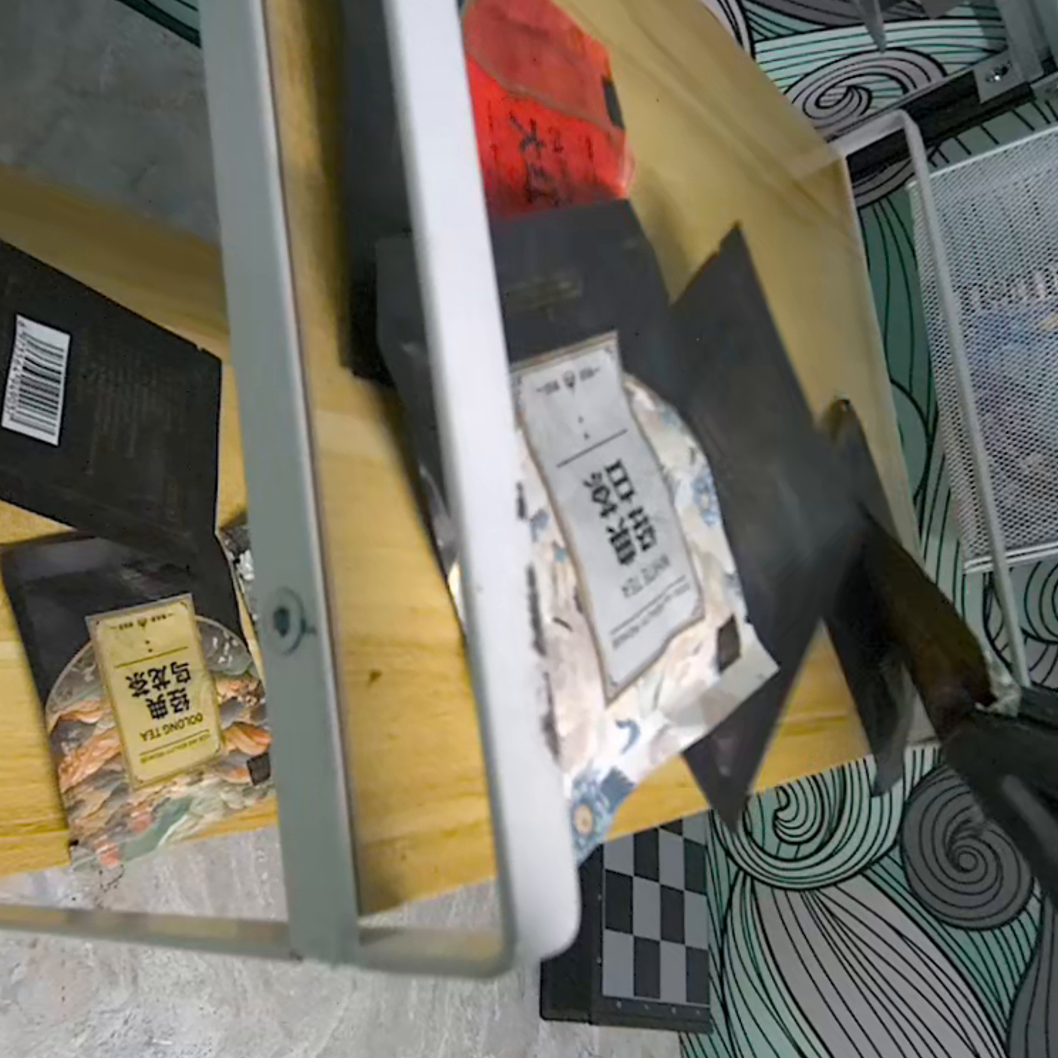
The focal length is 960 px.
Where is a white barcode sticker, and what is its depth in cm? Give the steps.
Position in the image: (37, 371)
Edge pixels: (28, 437), (46, 326)
Apparent size = sqrt((46 - 28)^2 + (437 - 326)^2) = 112 px
True size ≈ 3.4 cm
Depth = focal length * true size / apparent size = 960 * 3.4 / 112 = 29.1 cm
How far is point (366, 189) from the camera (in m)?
0.134
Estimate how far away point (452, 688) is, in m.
0.133
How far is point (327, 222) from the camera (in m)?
0.130
